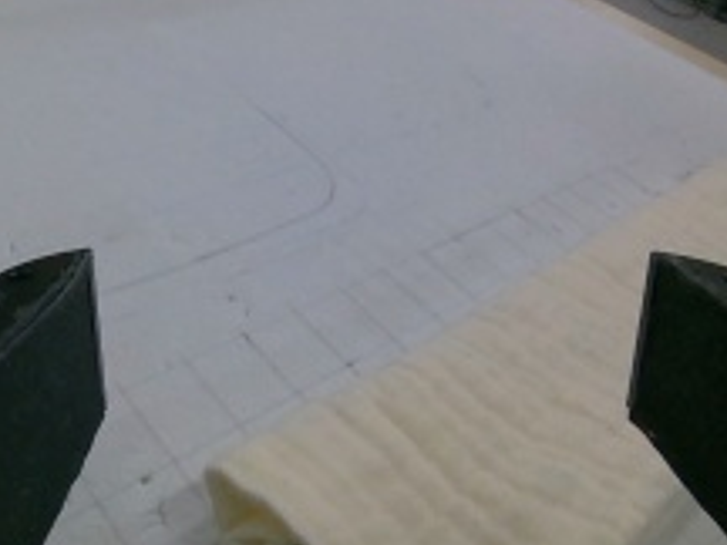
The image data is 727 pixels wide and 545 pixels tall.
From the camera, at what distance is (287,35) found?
0.367 metres

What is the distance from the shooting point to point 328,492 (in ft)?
0.488

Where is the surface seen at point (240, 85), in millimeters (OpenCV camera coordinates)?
(-54, -82, 315)

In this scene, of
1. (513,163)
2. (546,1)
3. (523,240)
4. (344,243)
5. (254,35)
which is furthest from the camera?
(546,1)

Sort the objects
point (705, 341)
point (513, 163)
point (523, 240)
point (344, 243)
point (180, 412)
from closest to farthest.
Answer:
point (705, 341) → point (180, 412) → point (344, 243) → point (523, 240) → point (513, 163)

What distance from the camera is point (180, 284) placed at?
0.707ft

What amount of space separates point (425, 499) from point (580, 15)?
1.458 ft

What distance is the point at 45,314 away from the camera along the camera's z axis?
0.079 metres

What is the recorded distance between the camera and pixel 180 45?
32.9 centimetres

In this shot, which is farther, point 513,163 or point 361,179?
point 513,163

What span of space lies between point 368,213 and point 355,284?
4.0cm

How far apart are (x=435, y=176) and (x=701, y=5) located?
11.341ft

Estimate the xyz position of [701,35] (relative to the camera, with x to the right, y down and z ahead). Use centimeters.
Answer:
(129.2, -91.6, 291.3)

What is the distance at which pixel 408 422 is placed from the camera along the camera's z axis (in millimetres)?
171

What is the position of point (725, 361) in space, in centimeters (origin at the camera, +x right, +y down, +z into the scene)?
(4.0, 1.0, 8.6)

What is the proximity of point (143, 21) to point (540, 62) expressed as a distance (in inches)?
8.89

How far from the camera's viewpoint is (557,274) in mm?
230

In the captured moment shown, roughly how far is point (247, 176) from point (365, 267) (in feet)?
0.192

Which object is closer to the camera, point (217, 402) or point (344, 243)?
point (217, 402)

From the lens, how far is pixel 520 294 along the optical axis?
217 mm

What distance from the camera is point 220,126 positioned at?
0.286m

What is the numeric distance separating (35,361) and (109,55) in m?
0.262

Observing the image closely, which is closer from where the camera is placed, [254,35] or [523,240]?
[523,240]
